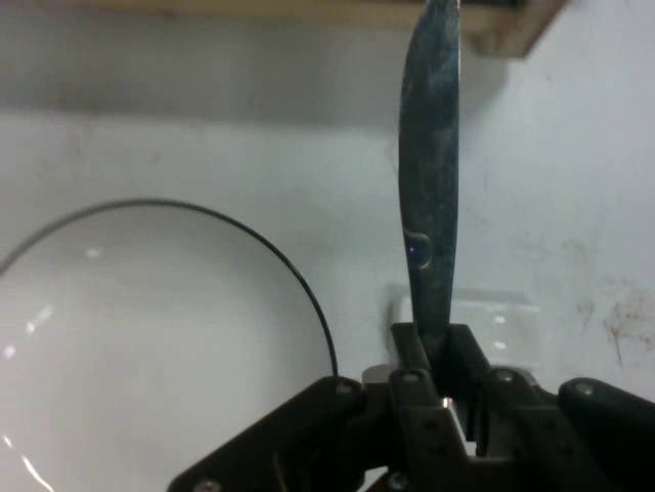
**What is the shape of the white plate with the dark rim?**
Round

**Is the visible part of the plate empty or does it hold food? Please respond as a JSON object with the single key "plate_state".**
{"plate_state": "empty"}

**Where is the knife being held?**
In the gripper's jaws

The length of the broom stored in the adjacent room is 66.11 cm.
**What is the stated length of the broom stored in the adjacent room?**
The stated length of the broom is 66.11 cm.

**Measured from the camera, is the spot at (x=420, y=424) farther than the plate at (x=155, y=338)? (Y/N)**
N

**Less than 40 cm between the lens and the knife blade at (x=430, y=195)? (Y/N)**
Y

